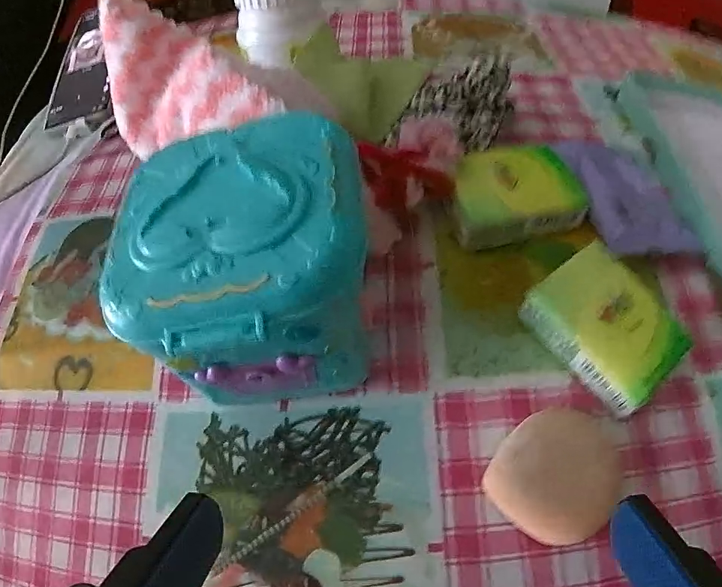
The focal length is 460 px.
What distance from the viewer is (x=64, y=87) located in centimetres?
34.3

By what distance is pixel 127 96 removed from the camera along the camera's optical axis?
0.177 meters

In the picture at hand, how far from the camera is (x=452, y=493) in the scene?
0.506 feet

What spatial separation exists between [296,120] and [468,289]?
10.7 cm

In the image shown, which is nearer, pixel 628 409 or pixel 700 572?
pixel 700 572

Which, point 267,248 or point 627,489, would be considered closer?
point 267,248

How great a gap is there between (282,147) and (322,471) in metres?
0.117

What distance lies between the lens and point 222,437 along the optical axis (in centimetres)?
17.9

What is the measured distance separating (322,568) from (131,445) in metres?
0.101

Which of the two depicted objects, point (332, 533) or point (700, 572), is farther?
point (332, 533)

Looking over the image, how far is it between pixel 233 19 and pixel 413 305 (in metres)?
0.400

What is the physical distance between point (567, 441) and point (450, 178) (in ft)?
0.400

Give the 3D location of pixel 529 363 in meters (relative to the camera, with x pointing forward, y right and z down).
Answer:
(0.181, 0.070, 0.028)

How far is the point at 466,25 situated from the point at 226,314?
14.52 inches

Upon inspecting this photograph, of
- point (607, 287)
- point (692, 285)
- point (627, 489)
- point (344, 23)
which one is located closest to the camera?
point (627, 489)

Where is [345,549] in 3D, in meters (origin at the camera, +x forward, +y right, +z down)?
(0.147, -0.007, 0.090)

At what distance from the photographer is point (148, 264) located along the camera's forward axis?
0.389 ft

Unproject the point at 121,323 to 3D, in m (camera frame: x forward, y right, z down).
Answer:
(0.115, -0.066, 0.006)

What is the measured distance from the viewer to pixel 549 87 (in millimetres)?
295

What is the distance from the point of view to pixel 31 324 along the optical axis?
0.218 metres

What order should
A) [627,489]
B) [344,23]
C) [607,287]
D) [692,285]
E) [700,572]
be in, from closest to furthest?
1. [700,572]
2. [627,489]
3. [607,287]
4. [692,285]
5. [344,23]

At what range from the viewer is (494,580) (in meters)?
0.132

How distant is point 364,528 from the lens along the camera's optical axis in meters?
0.150
